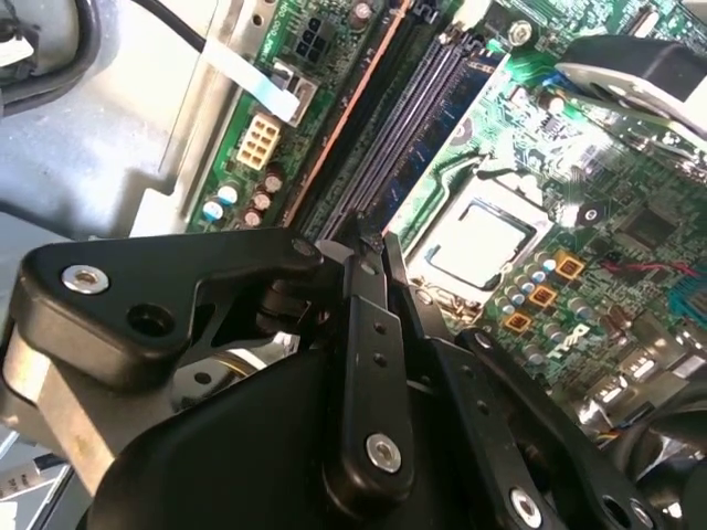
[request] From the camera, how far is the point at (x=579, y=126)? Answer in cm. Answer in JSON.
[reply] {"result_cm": 17.5}
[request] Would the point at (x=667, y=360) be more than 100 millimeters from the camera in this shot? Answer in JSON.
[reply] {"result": true}
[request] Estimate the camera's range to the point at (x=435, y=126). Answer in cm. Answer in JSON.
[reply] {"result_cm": 16.4}
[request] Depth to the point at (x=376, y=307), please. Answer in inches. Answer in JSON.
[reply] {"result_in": 4.0}
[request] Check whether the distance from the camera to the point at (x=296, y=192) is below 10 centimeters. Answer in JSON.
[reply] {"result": false}
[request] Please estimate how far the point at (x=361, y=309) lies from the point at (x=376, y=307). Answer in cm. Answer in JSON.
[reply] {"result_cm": 0.6}
